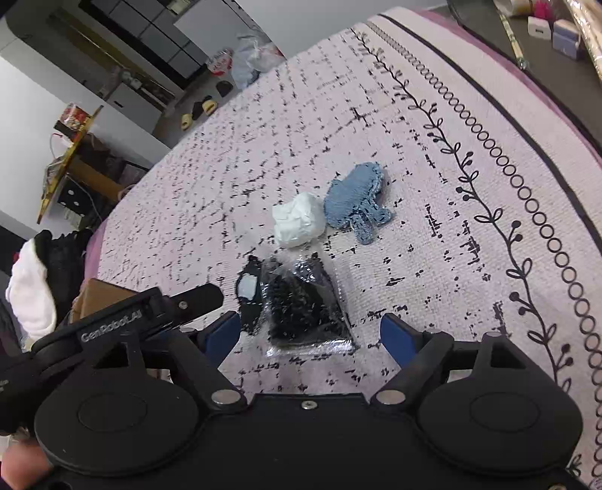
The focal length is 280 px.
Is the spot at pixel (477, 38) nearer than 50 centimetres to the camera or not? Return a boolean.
True
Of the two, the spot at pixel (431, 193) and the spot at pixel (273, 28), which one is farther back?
The spot at pixel (273, 28).
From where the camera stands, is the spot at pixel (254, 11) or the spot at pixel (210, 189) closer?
The spot at pixel (210, 189).
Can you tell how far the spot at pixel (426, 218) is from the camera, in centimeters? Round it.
Around 19 centimetres.
